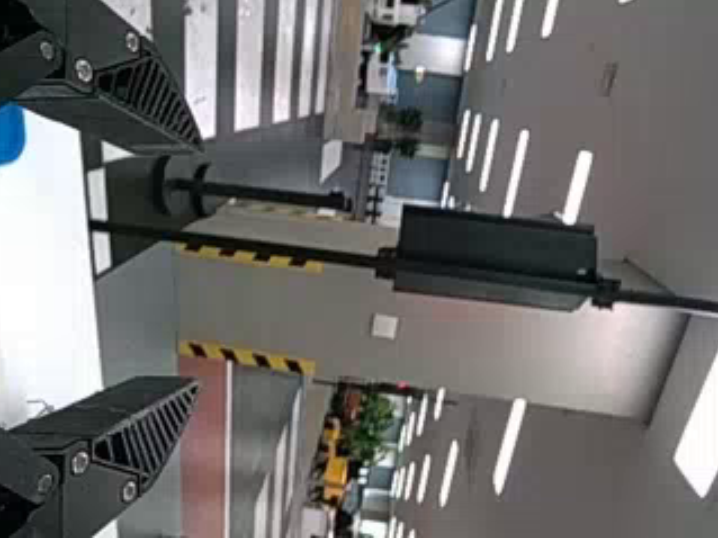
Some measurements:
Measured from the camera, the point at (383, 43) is 933 centimetres away.
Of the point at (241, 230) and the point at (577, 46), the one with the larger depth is the point at (577, 46).
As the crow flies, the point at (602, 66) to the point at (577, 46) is 91 centimetres.
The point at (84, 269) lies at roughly 65 centimetres from the camera.
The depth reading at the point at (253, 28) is 329 centimetres.
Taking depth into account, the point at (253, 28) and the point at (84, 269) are 313 centimetres apart.
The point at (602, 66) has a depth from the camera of 407 centimetres.
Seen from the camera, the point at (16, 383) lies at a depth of 56 centimetres.
